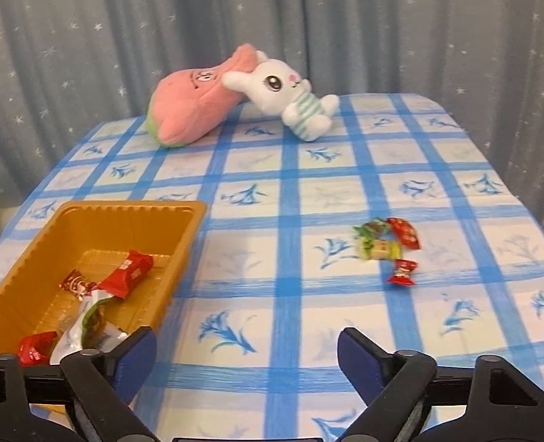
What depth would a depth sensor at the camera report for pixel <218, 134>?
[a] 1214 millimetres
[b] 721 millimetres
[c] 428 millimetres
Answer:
[b]
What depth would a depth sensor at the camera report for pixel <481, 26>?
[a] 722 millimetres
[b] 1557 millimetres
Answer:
[a]
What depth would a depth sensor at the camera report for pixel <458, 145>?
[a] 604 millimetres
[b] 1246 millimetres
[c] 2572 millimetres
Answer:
[a]
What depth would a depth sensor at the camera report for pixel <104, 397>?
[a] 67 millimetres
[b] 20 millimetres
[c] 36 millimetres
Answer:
[a]
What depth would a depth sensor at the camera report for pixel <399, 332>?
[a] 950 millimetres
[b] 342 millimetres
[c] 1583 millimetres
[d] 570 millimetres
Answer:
[b]
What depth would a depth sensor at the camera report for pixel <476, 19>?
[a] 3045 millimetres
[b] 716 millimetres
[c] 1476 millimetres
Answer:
[b]
